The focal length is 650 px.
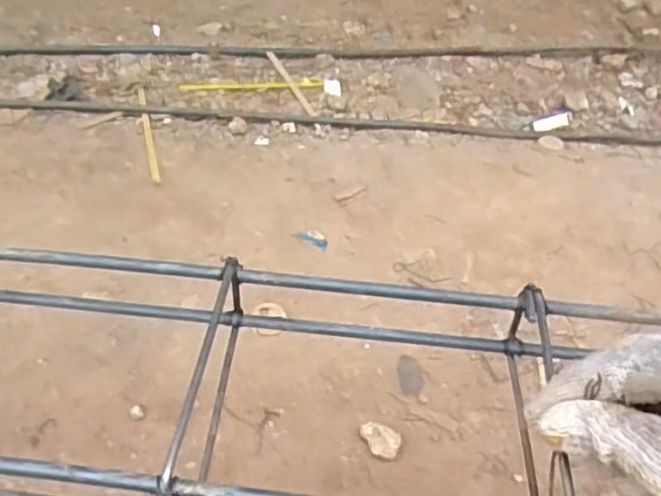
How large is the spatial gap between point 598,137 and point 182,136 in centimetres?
55.5

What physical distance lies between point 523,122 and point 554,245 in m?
0.227

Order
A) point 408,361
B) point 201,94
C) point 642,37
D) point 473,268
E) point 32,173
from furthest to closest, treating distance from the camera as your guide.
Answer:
point 642,37, point 201,94, point 32,173, point 473,268, point 408,361

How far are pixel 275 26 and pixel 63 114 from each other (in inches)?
14.34

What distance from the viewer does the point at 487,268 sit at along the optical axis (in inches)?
28.05

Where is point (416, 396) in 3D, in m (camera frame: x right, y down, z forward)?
(0.081, 0.140, 0.619)

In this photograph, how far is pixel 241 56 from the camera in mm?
974

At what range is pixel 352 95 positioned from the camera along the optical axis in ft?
3.092

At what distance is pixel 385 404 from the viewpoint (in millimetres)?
614

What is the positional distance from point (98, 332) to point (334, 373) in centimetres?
23.3

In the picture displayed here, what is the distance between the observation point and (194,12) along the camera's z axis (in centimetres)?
105.2

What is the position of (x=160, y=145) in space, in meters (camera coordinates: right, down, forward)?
(-0.215, -0.130, 0.826)

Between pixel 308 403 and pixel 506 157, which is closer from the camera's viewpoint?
pixel 308 403

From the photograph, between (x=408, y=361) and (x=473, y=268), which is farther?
(x=473, y=268)

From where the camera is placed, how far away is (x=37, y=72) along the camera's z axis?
3.052ft

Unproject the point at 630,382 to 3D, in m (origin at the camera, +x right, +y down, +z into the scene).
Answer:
(0.129, 0.058, 0.279)

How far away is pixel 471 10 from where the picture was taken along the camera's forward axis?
3.518ft

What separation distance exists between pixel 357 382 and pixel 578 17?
758 millimetres

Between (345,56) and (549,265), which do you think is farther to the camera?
(345,56)

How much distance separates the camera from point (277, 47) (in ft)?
3.264

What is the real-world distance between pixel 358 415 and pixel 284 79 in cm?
53.3

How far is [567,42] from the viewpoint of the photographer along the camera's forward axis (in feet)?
3.313

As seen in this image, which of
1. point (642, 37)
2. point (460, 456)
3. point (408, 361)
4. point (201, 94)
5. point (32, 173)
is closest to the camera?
point (460, 456)
